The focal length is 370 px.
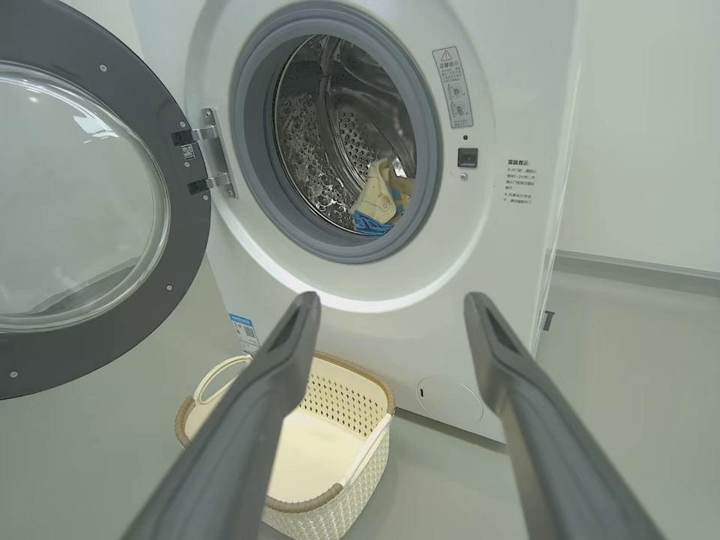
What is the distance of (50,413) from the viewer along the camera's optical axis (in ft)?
2.352

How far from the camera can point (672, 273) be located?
967mm

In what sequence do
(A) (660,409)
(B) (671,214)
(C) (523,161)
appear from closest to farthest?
(C) (523,161) → (A) (660,409) → (B) (671,214)

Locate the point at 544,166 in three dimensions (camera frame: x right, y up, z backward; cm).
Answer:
(17.8, 10.0, -35.5)

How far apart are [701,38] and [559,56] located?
659 millimetres

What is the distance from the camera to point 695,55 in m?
0.690

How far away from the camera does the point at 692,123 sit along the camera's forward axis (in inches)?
28.87

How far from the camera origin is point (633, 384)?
2.115ft

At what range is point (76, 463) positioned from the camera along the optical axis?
0.606 metres

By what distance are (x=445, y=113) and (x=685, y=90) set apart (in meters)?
0.685

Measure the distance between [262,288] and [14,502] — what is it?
0.507 meters

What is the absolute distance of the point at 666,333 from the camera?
2.490ft

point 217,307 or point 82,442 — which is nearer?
point 82,442

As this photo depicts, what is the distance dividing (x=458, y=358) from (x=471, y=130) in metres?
0.297

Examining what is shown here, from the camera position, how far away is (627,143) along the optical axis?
0.803 metres

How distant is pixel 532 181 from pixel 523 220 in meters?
0.041

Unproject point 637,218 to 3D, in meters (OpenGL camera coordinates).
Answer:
(0.662, 0.124, -0.848)

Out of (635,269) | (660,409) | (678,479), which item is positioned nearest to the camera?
(678,479)

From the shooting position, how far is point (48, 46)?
0.392m

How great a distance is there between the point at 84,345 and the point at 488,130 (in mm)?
524

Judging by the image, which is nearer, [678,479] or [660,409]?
[678,479]

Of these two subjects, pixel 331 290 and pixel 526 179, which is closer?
pixel 526 179

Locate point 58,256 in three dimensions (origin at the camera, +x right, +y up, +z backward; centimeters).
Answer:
(-33.8, 1.5, -42.1)
